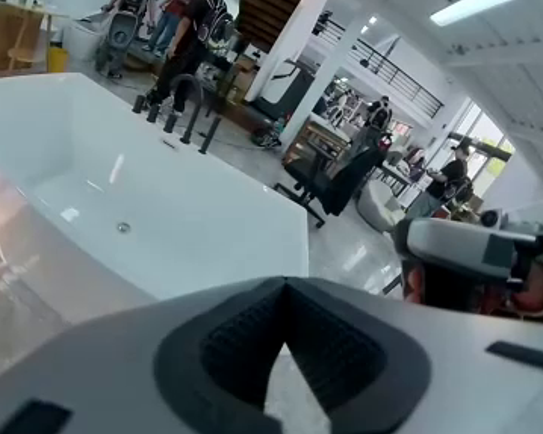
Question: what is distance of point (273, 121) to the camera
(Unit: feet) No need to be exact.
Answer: I'd estimate 10 ft.

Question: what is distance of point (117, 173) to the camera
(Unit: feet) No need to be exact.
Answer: I'd estimate 3 ft.

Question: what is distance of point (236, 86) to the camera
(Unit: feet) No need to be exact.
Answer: I'd estimate 10 ft.

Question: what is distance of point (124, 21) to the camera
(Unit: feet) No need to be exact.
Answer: I'd estimate 5 ft.

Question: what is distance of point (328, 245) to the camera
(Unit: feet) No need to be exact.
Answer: I'd estimate 7 ft.

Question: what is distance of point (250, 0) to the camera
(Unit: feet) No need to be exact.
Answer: I'd estimate 9 ft.

